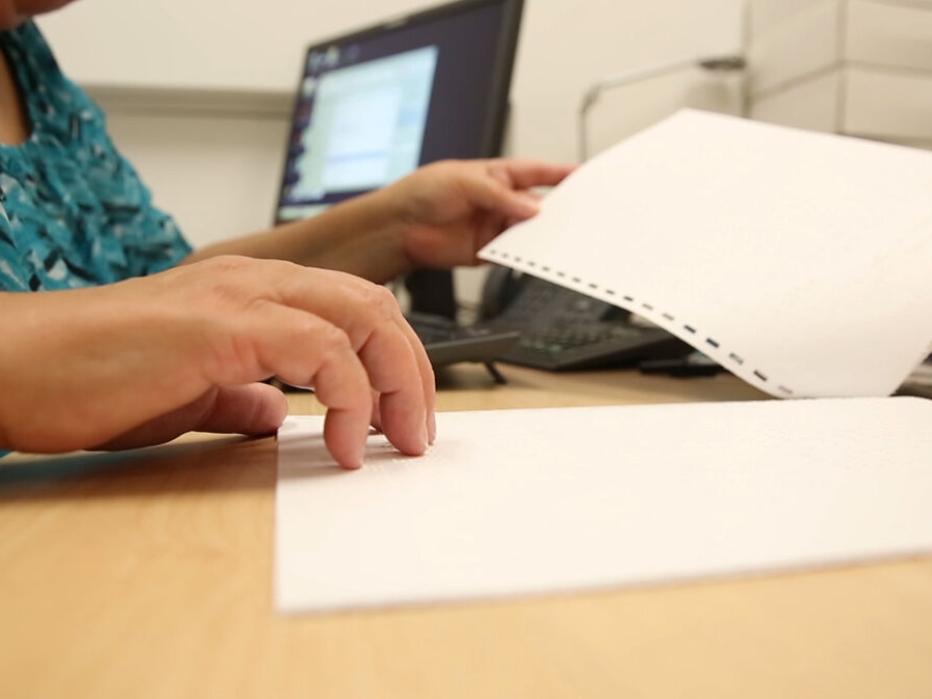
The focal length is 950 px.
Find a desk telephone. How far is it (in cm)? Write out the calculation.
Position in the image: (566, 326)
Endpoints: (482, 303), (688, 353)
Size in pixels = √((688 − 482)² + (353 − 303)²) = 212 px
Real size ≈ 14.0 cm
Depth = focal length × real size / size in pixels = 950 × 14.0 / 212 = 62.7 cm
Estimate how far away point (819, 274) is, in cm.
44.3
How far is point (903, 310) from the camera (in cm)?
42.5
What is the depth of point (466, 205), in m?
0.603
